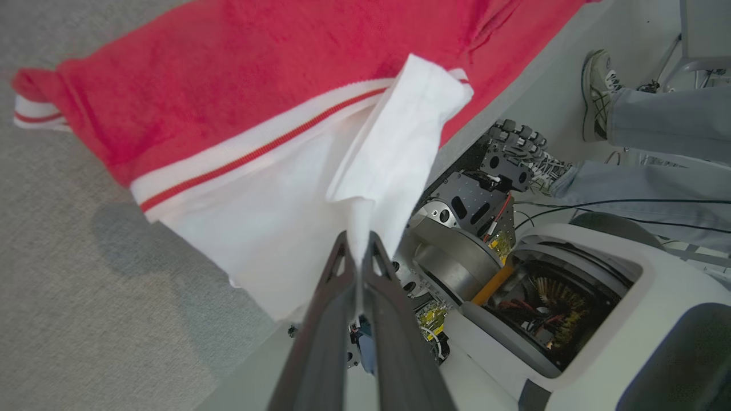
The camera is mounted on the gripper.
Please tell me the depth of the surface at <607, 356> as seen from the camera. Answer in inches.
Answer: 8in.
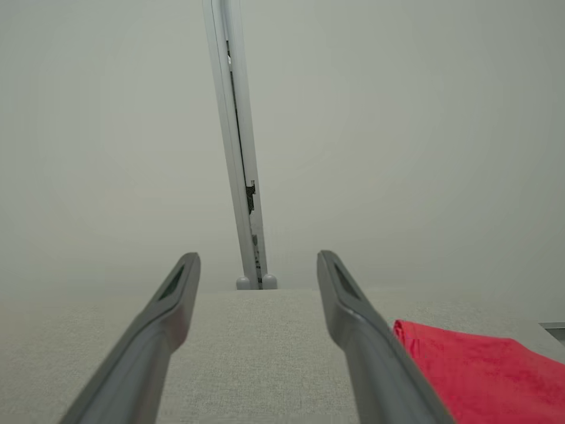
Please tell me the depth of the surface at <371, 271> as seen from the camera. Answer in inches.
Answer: 30in.
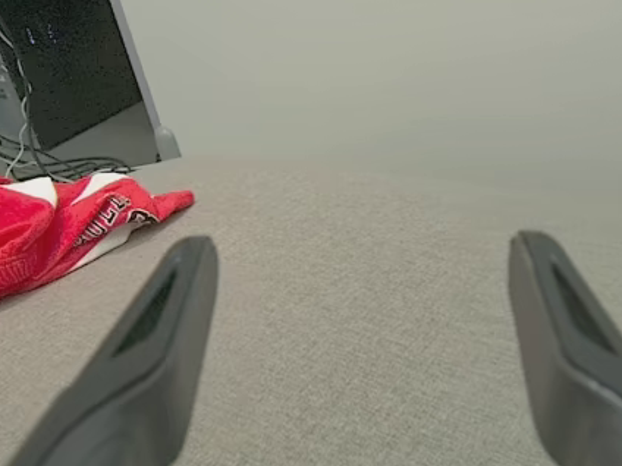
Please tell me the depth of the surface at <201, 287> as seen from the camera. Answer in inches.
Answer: 4in.
